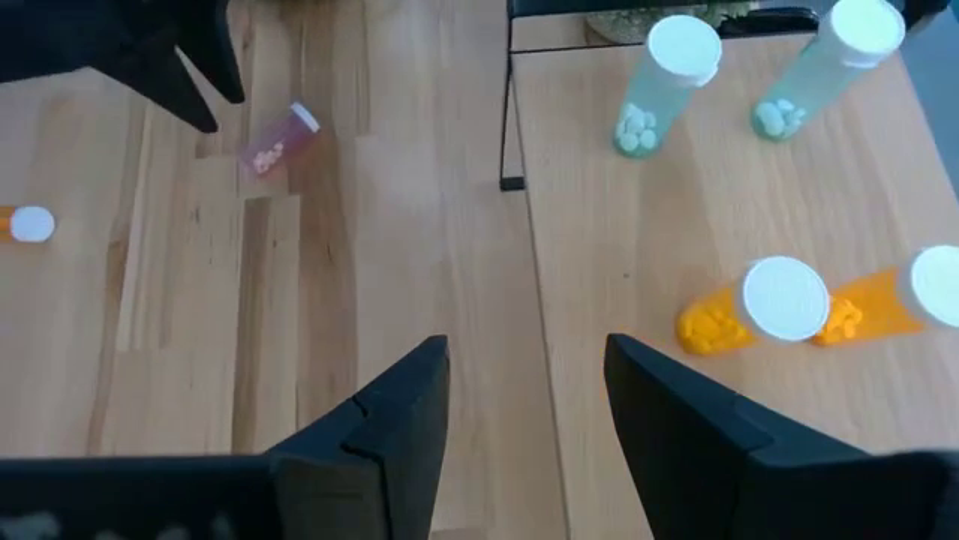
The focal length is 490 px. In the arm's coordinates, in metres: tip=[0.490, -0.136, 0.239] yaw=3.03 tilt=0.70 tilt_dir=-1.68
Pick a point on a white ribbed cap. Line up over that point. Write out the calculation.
White ribbed cap: at (931, 272)
Going straight down, the gripper lands at: (505, 412)
Gap right in the picture ≈ 0.125 m
Gap up in the picture ≈ 0.030 m
Picture right, in the arm's axes = (cos(yaw), sin(yaw)) = (cos(3.03), sin(3.03)) = (-0.994, 0.111)
Picture up, in the arm's axes = (-sin(yaw), cos(yaw)) = (-0.111, -0.994)
Move = gap right * picture right + gap up * picture up = 0.125 * (-0.994, 0.111) + 0.030 * (-0.111, -0.994) = (-0.128, -0.016) m
Target = tip + move = (0.490, -0.136) + (-0.128, -0.016) = (0.362, -0.152) m
Length of the move = sqrt((-0.128)^2 + (-0.016)^2) = 0.129 m
Already lined up (within 0.02 m)? 0.129 >= 0.02, so no
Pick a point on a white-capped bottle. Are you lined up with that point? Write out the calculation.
White-capped bottle: at (857, 39)
Going straight down, the gripper lands at: (505, 412)
Gap right in the picture ≈ 0.122 m
Gap up in the picture ≈ 0.116 m
Picture right, in the arm's axes = (cos(yaw), sin(yaw)) = (cos(3.03), sin(3.03)) = (-0.994, 0.111)
Picture up, in the arm's axes = (-sin(yaw), cos(yaw)) = (-0.111, -0.994)
Move = gap right * picture right + gap up * picture up = 0.122 * (-0.994, 0.111) + 0.116 * (-0.111, -0.994) = (-0.134, -0.102) m
Target = tip + move = (0.490, -0.136) + (-0.134, -0.102) = (0.356, -0.238) m
Length of the move = sqrt((-0.134)^2 + (-0.102)^2) = 0.168 m
Lined up (within 0.02 m)? 0.168 >= 0.02, so no
